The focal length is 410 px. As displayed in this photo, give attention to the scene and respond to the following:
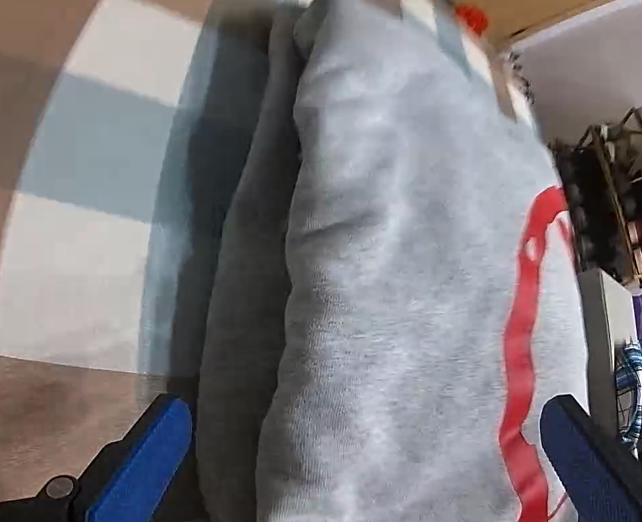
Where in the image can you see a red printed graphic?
(521, 358)

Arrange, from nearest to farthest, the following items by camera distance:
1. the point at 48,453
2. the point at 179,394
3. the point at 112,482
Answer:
the point at 112,482 < the point at 48,453 < the point at 179,394

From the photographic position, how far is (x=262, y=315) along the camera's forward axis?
19.1 cm

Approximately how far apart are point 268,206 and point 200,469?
0.436ft

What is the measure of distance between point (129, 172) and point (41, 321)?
0.083 m

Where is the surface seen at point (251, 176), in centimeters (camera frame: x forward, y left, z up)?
(21.4, 3.7, 4.5)

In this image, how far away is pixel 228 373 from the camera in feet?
0.588

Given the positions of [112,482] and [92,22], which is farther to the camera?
[92,22]

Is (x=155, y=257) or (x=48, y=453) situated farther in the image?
(x=155, y=257)

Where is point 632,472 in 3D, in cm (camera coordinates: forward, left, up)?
(6.2, -6.8, -4.6)

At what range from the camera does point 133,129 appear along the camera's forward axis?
193 millimetres

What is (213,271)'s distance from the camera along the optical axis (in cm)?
20.6

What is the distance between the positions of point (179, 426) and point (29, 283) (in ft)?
0.326

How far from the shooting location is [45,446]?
0.128 metres

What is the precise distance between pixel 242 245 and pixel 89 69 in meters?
0.135

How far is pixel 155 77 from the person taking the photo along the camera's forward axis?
0.210m

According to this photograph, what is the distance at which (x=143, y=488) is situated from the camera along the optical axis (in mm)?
78

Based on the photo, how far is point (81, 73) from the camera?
7.09 inches
